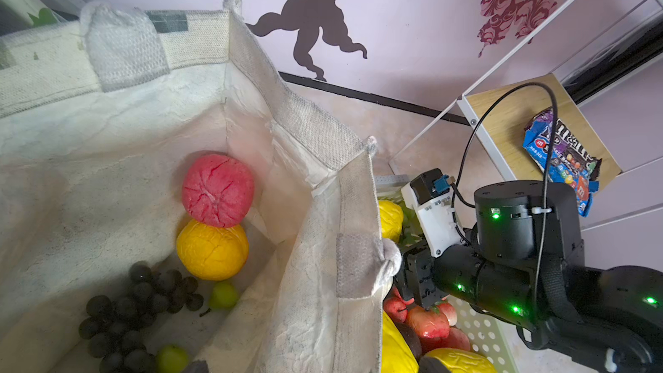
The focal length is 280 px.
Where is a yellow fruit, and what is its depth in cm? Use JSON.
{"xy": [212, 250], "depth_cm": 28.7}
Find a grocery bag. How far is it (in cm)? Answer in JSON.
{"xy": [61, 122], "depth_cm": 15.6}
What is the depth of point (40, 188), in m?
0.17
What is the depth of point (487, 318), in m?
0.38
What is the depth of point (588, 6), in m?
0.49
